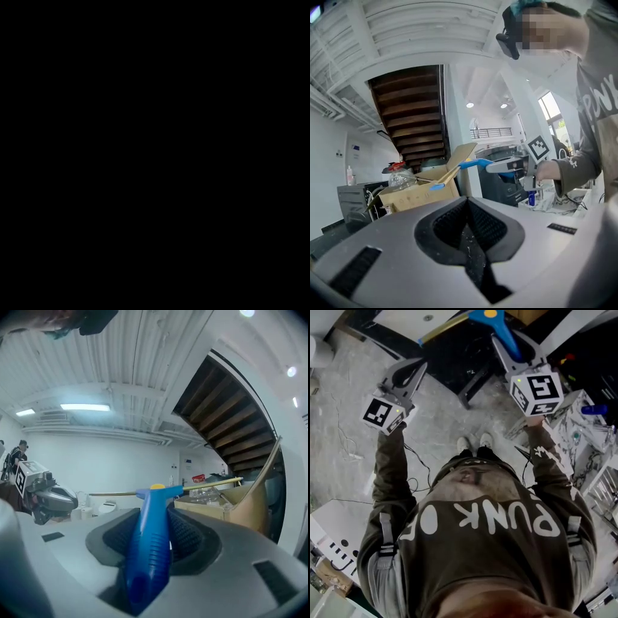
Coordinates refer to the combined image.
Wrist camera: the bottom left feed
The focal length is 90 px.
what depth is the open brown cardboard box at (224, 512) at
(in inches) 10.3 inches
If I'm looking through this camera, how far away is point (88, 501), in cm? 211.7 centimetres
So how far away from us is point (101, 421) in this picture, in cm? 244.8 centimetres
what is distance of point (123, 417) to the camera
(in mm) 2304 millimetres
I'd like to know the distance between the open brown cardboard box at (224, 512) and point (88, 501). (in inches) 115.9 inches
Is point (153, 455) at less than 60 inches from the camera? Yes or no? no
